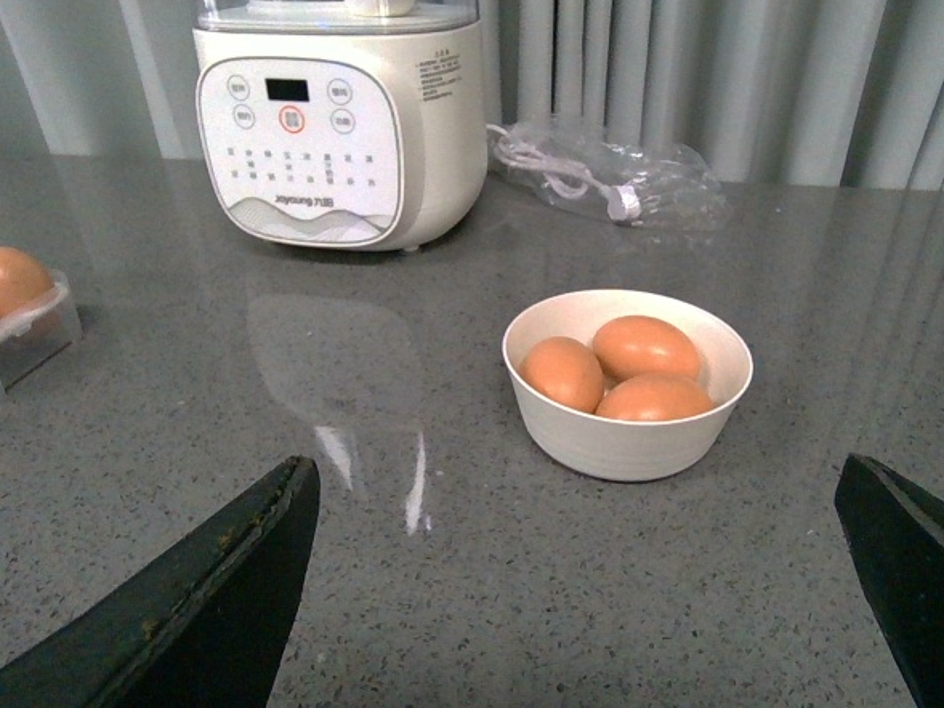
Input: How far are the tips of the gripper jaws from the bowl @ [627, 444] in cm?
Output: 17.6 centimeters
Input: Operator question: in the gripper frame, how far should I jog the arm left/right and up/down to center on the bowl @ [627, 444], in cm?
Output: right 3.9 centimeters; down 10.7 centimeters
